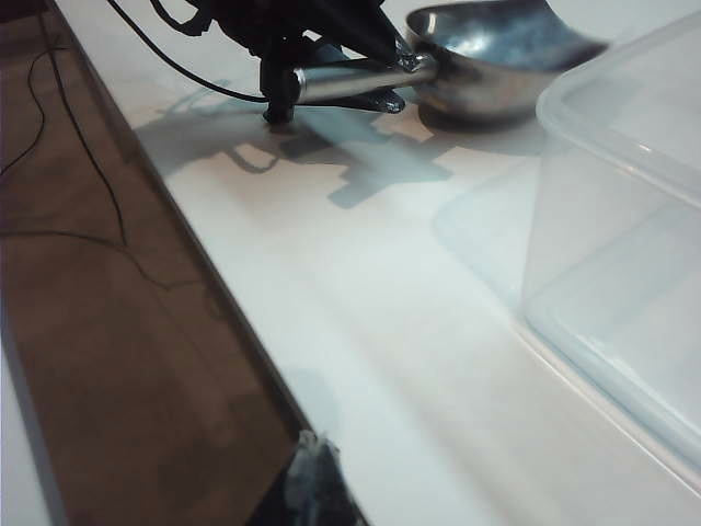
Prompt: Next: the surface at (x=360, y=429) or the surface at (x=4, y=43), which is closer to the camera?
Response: The surface at (x=360, y=429), it seems.

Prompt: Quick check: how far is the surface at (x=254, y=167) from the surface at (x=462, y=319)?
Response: About 181 mm.

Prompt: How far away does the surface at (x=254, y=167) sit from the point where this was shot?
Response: That's 333 mm.

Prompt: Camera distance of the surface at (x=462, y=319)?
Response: About 229 mm from the camera.

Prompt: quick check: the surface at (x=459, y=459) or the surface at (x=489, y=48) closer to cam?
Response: Closer: the surface at (x=459, y=459)

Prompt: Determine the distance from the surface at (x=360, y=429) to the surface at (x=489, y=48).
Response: Somewhere around 273 mm.

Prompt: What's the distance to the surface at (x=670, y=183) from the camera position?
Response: Its depth is about 129 mm.

